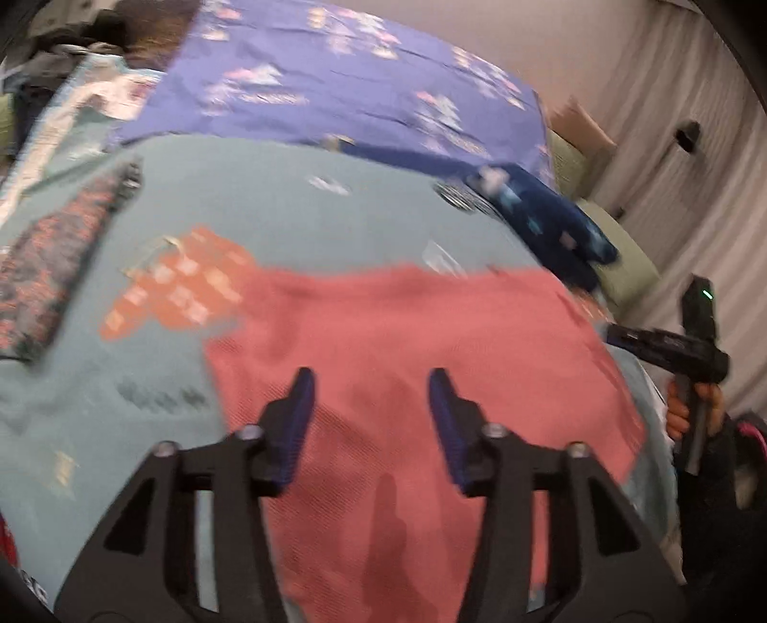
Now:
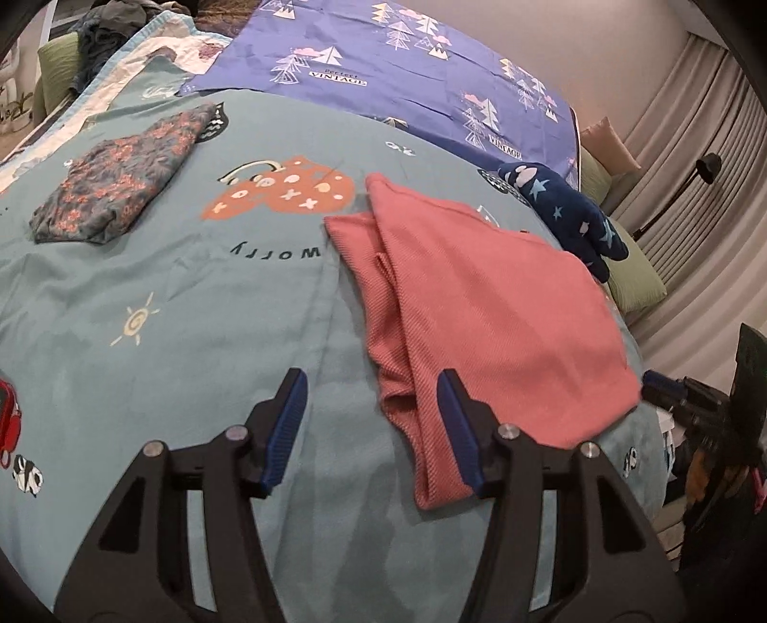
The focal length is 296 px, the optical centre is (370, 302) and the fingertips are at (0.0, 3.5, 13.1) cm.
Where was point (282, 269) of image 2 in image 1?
[165, 422]
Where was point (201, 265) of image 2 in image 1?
[98, 409]
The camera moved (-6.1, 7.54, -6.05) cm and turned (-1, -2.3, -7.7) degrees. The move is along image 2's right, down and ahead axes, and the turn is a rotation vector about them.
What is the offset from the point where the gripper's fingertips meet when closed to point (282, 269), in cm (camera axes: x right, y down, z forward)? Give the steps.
In image 1: (165, 422)
Lens distortion: too large to triangulate
Depth by eye ≈ 19.8 cm
Right of the camera ≈ -6.1 cm
Down from the camera ≈ -2.3 cm
Offset = (right, down, depth) − fingertips = (-6.1, -2.3, 19.8) − (0.0, 3.5, 13.1) = (-6.1, -5.8, 6.7) cm
If I closed now, would that point be between the fingertips? no
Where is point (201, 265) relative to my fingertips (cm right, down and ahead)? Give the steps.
In image 1: (98, 409)
Lens distortion: too large to triangulate
Depth by eye ≈ 19.8 cm
Right of the camera ≈ -12.9 cm
Down from the camera ≈ -2.9 cm
Offset = (right, down, depth) − fingertips = (-12.9, -2.9, 19.8) − (0.0, 3.5, 13.1) = (-12.9, -6.4, 6.7) cm
If I closed now, would that point be between the fingertips? no
